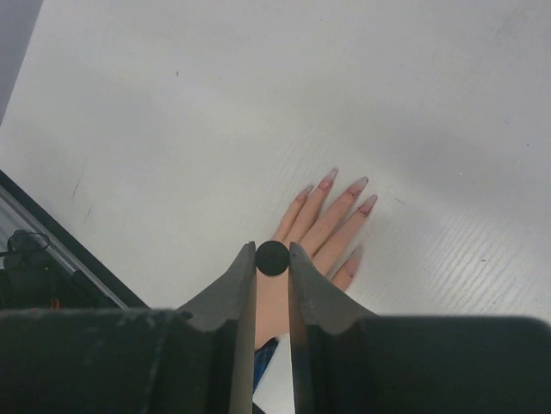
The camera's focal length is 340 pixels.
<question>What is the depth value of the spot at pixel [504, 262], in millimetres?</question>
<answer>277 millimetres.</answer>
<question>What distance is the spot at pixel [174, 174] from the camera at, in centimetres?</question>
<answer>40.8 centimetres.</answer>
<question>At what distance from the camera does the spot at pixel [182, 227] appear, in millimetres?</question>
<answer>404 millimetres.</answer>
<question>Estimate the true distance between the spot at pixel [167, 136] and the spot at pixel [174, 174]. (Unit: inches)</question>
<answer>1.9 inches.</answer>
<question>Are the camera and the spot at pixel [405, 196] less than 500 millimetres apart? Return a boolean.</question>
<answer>True</answer>
